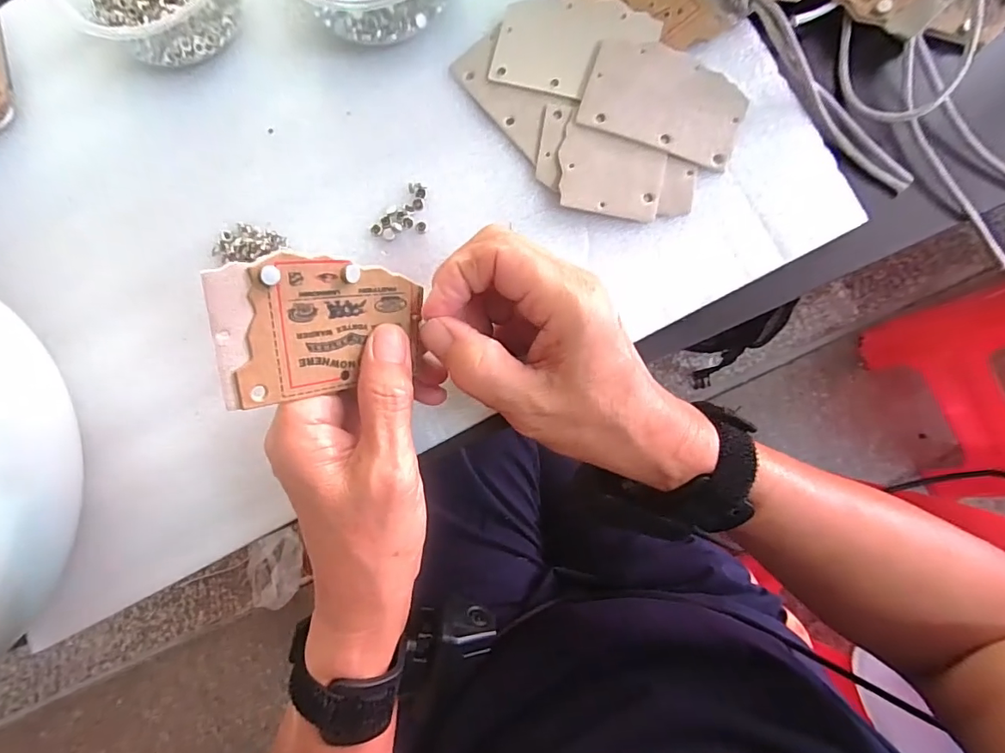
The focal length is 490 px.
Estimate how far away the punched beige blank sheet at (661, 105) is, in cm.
26.1
